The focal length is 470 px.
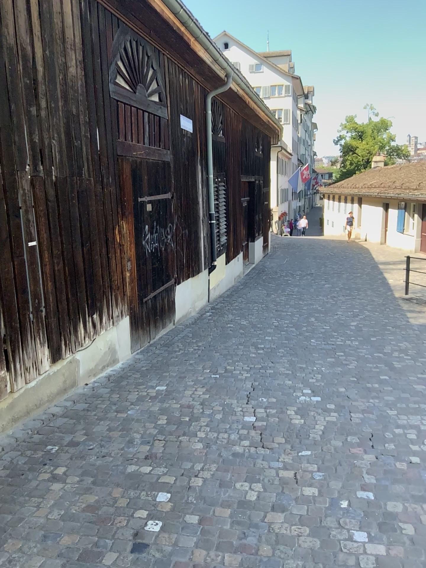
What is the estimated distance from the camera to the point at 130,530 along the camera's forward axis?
2535 mm

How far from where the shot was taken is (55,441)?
3621 millimetres

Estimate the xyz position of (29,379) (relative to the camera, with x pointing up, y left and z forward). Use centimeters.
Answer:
(-82, 157, 401)

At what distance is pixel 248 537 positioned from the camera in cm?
247

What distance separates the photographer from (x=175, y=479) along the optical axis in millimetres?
3055

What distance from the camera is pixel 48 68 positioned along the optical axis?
4273mm

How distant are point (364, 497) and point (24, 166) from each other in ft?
11.3

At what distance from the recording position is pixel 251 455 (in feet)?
11.1

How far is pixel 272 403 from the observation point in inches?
172

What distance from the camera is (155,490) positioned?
2926mm

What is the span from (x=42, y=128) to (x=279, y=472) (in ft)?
11.2

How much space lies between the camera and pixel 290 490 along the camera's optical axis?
9.52 ft

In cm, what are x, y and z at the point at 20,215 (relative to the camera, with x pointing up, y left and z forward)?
(54, 157, 384)

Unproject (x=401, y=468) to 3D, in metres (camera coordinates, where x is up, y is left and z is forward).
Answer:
(-1.24, -1.25, 3.16)

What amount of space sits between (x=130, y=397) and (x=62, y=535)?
211 cm

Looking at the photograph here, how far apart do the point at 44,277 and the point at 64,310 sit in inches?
18.8
